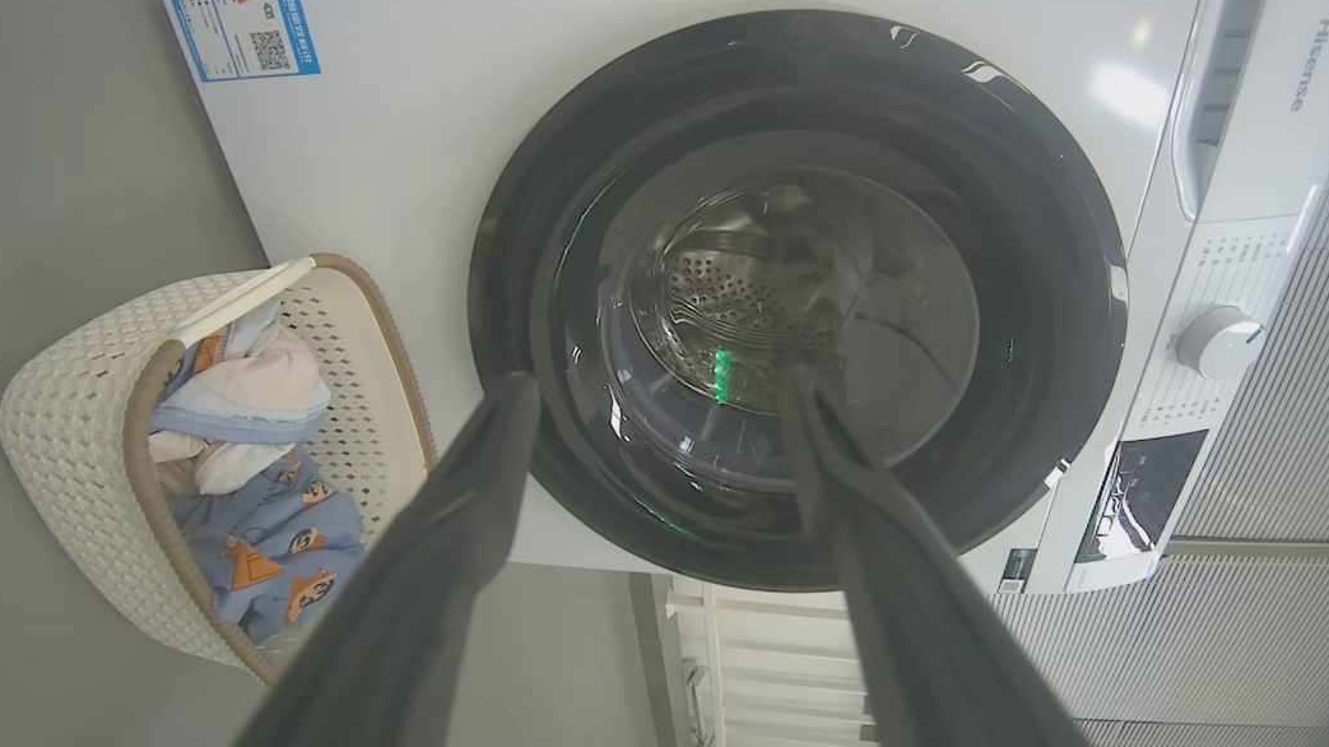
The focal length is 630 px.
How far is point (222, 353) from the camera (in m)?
0.440
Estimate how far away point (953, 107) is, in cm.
38.5
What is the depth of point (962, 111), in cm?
38.4
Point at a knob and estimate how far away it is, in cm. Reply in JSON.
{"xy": [1221, 340], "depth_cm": 45.2}
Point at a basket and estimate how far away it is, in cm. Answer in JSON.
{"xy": [78, 400], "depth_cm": 33.5}
